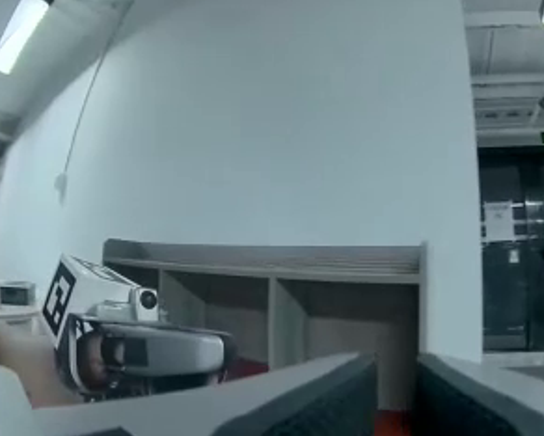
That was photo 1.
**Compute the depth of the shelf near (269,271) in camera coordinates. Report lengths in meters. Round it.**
0.5

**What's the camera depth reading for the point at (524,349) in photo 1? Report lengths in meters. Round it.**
2.0

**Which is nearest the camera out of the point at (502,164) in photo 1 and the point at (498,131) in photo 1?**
point at (498,131) in photo 1

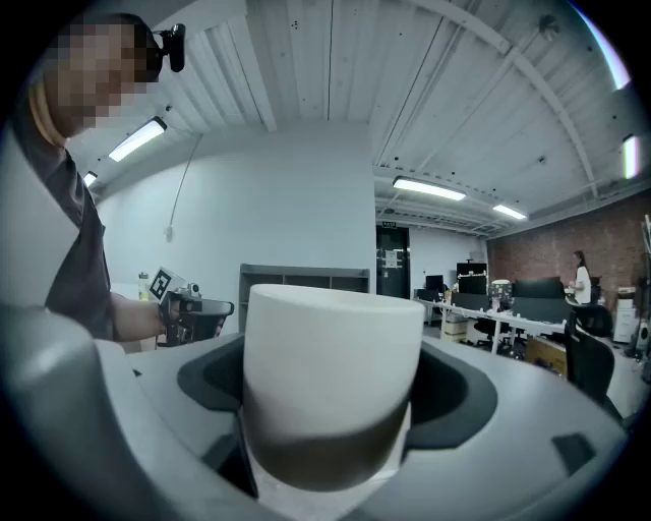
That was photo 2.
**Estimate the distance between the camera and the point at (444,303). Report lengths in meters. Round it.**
2.5

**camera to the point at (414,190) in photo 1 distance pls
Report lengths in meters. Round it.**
0.5

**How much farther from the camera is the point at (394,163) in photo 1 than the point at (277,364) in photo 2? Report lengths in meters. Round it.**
0.5

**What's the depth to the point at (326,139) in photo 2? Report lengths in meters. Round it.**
1.3

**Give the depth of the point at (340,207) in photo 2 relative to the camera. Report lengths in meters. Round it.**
1.2

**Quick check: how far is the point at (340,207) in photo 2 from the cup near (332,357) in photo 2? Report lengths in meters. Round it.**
1.2

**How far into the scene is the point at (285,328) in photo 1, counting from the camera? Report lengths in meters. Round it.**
0.5

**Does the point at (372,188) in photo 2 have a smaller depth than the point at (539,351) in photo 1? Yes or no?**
yes

